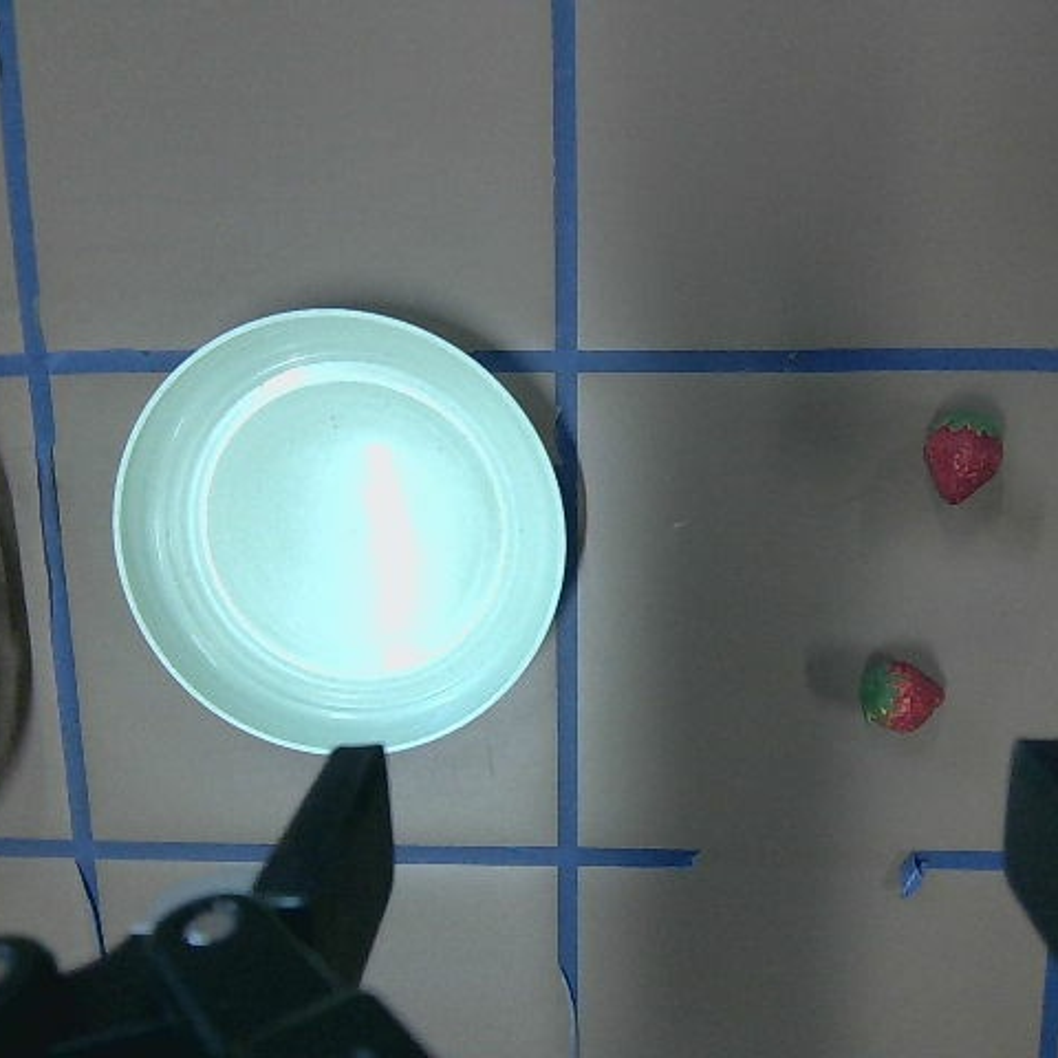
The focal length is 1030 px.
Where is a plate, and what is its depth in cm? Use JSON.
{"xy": [342, 519], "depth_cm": 46.6}
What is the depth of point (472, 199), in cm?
44.3
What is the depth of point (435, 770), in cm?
49.3
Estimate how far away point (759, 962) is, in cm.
50.8
